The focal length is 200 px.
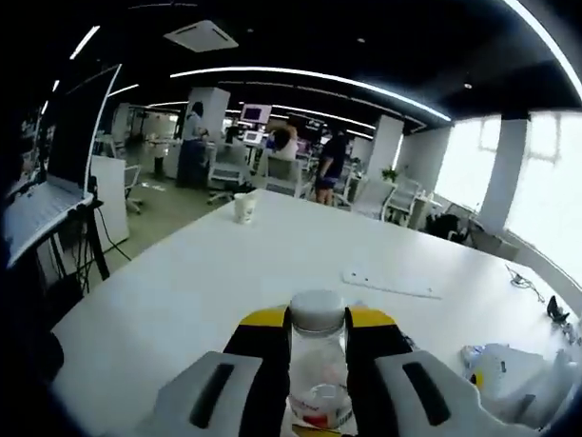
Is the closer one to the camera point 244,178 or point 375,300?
point 375,300

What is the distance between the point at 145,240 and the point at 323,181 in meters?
2.203

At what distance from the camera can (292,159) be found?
6.920ft

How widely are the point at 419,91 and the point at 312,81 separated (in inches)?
100.77

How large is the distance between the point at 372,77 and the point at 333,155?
2.215 m

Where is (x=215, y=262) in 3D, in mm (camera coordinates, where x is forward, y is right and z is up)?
(413, -167, -94)

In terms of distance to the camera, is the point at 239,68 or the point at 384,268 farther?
the point at 239,68

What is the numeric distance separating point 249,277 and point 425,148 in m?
5.583

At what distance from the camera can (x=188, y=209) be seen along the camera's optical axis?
7.900ft

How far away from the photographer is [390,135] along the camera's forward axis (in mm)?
4663

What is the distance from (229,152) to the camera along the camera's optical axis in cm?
254.9

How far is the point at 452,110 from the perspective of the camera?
8.821ft

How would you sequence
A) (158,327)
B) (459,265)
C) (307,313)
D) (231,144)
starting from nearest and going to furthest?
1. (307,313)
2. (158,327)
3. (459,265)
4. (231,144)

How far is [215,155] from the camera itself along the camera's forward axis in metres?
2.555

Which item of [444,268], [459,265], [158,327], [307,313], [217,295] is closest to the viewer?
[307,313]

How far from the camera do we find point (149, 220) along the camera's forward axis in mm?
1922

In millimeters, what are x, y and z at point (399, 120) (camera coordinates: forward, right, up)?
(4469, 2924, 2737)

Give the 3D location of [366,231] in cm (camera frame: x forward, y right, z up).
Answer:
(77.5, 30.6, -5.4)

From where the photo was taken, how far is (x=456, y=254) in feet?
2.376

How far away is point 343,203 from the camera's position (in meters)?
2.299

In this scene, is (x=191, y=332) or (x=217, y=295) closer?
(x=191, y=332)

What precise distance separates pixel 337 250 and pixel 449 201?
11.830 ft

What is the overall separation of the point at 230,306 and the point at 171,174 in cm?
393.9
